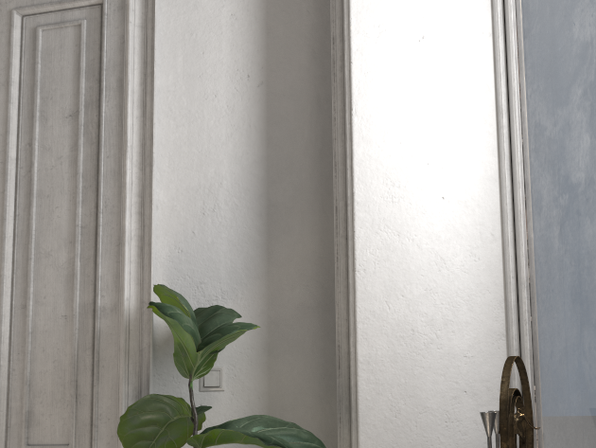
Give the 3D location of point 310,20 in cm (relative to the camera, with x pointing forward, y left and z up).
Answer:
(302, -5, 72)

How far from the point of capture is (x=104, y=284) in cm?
282

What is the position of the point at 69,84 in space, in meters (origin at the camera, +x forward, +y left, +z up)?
(3.04, 0.79, 0.48)

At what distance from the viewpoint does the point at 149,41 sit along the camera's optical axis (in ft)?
9.64

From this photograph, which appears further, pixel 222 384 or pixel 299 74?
pixel 299 74

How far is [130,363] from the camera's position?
2.74 metres

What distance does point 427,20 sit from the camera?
2658 mm

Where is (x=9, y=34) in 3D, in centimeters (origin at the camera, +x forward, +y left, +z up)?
(314, 102, 67)

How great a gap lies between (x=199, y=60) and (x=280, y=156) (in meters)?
0.44

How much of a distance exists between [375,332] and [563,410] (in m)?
0.59

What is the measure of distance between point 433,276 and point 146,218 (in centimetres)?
97

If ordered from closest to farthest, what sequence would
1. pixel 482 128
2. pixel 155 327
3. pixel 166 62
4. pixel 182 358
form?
pixel 182 358 → pixel 482 128 → pixel 155 327 → pixel 166 62

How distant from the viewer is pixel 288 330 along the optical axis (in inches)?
110

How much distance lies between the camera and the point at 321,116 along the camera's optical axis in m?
2.96

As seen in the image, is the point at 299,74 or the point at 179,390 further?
the point at 299,74

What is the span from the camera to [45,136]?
304 cm

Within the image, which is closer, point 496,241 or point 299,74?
point 496,241

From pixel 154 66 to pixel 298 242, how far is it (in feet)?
2.49

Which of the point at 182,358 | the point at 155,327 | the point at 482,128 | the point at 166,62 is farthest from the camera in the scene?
the point at 166,62

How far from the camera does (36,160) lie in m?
3.02

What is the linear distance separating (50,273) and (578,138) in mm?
1802

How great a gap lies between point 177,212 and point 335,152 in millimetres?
584

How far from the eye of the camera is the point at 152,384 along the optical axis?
272cm
